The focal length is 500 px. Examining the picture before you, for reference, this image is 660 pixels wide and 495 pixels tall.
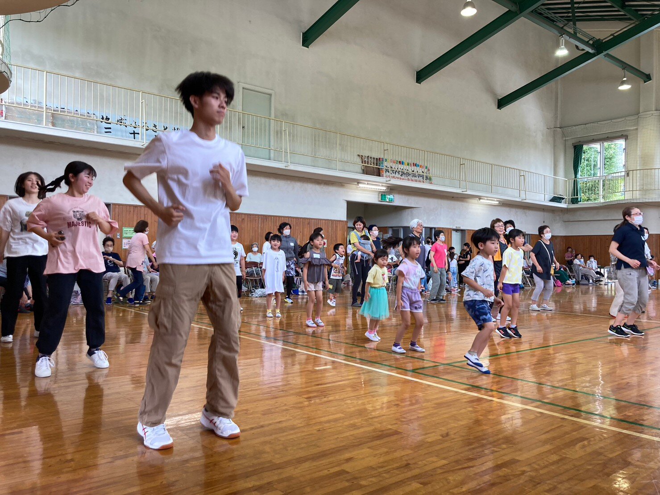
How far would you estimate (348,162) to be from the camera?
15.8m

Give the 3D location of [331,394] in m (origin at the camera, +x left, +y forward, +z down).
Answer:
(-0.01, 3.54, 1.04)

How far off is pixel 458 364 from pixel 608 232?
2127 cm

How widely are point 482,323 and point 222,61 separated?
11940 millimetres

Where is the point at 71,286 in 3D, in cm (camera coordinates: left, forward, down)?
(195, 381, 29)

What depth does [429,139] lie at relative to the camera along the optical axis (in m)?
19.0

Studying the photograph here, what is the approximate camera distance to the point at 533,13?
55.4ft

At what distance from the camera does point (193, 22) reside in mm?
13430

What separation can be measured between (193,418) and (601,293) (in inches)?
569

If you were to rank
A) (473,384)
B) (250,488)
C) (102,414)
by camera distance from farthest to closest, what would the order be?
(473,384)
(102,414)
(250,488)

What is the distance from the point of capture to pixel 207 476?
7.04 ft

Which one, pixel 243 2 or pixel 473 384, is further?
pixel 243 2

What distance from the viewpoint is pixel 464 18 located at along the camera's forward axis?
2000 centimetres

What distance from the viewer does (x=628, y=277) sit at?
629 cm

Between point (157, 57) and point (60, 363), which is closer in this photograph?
point (60, 363)

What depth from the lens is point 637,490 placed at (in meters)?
2.11

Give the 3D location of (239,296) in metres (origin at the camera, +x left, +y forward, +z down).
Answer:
(1.94, 10.84, 1.06)

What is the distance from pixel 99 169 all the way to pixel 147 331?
21.8ft

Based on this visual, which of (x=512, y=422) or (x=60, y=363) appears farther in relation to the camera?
(x=60, y=363)

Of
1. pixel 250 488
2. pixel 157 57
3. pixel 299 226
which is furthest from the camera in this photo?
pixel 299 226

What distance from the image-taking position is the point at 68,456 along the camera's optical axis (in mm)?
2340

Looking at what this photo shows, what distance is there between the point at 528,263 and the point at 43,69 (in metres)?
13.2

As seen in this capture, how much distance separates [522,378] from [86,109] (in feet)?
36.3
